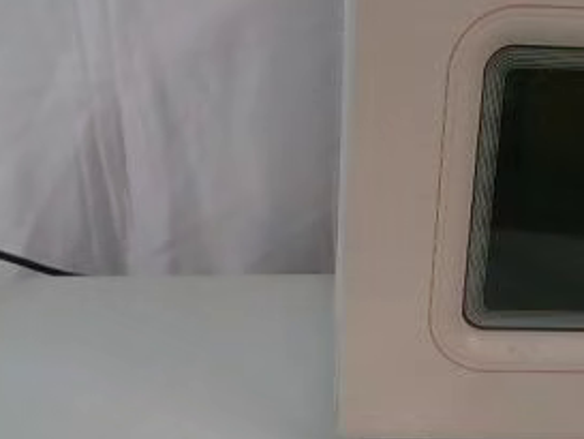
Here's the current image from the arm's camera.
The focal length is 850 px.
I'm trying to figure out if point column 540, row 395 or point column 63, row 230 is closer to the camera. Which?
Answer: Point column 540, row 395.
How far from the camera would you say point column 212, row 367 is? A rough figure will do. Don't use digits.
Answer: Four hundred ninety-three millimetres.
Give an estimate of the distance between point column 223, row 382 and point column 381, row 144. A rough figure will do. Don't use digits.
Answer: One hundred ninety-four millimetres.
